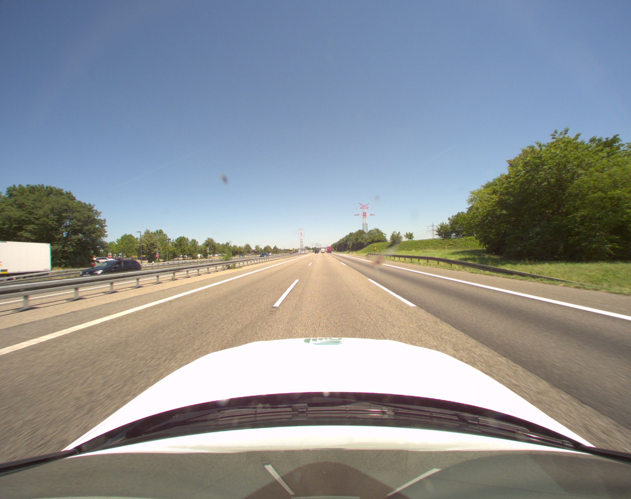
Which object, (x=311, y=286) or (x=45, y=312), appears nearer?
(x=45, y=312)

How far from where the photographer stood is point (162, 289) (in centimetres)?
979

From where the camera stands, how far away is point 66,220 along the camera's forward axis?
128 feet

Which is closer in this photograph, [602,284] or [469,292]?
[469,292]

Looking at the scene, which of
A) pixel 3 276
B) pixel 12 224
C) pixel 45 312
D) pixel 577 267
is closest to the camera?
pixel 45 312

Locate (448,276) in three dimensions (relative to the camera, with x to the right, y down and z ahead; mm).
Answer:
(6812, 1475, 12496)

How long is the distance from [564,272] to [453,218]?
58.1 metres

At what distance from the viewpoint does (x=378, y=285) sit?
32.7 ft

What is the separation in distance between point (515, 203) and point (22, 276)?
4241 centimetres

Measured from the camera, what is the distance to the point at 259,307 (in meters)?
6.38

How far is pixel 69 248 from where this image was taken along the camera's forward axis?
39.8m

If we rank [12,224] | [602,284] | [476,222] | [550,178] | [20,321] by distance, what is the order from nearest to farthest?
1. [20,321]
2. [602,284]
3. [550,178]
4. [476,222]
5. [12,224]

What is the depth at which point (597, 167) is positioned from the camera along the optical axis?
13.3 meters

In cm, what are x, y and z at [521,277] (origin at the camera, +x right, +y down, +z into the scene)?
(917, 132, 1076)

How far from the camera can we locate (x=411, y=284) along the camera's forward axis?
10137 mm

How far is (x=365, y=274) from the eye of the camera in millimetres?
14303

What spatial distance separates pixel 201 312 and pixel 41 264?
111 feet

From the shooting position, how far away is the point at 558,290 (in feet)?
26.3

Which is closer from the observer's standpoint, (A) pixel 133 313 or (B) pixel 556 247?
(A) pixel 133 313

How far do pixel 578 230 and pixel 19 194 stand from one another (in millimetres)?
73240

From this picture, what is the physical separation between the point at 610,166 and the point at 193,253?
8884cm

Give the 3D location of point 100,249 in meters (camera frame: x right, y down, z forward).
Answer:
(-42.03, 0.20, 45.18)

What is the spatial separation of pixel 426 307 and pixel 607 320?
10.7 ft
